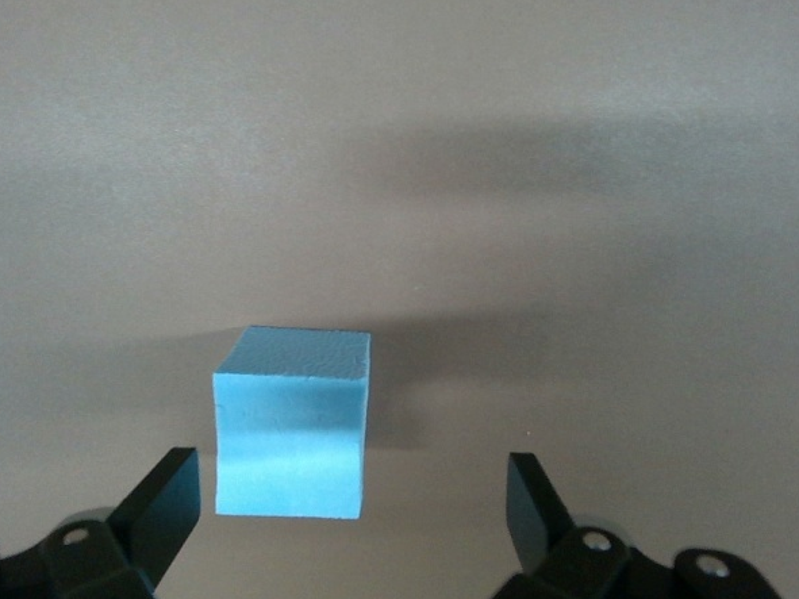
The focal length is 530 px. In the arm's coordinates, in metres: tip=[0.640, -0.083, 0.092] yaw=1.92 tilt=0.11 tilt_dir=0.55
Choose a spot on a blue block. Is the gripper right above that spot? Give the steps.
Blue block: pixel (288, 429)
Going straight down, the gripper lands at: (357, 430)
Error right in the image ≈ -0.026 m
Error up in the image ≈ 0.001 m
Image right, in the arm's axes = (cos(yaw), sin(yaw)) = (cos(1.92), sin(1.92)) = (-0.342, 0.940)
Image up, in the arm's axes = (-sin(yaw), cos(yaw)) = (-0.940, -0.342)
Move = error right * image right + error up * image up = -0.026 * (-0.342, 0.940) + 0.001 * (-0.940, -0.342) = (0.008, -0.025) m
Target = tip + move = (0.640, -0.083) + (0.008, -0.025) = (0.648, -0.108) m
Distance to move = sqrt(0.008^2 + (-0.025)^2) = 0.026 m
Lined up (within 0.02 m)? 0.026 >= 0.02, so no
